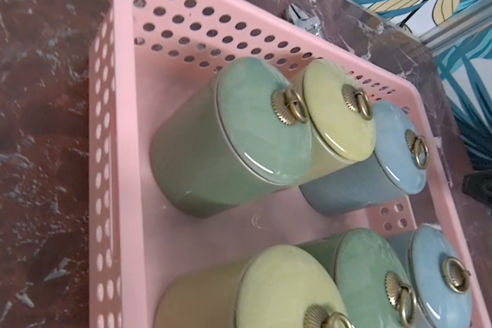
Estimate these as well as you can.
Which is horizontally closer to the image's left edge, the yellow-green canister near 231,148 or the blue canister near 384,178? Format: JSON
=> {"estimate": "the yellow-green canister"}
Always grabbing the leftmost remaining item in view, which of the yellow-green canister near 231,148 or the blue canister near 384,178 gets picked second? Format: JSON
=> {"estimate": "the blue canister"}
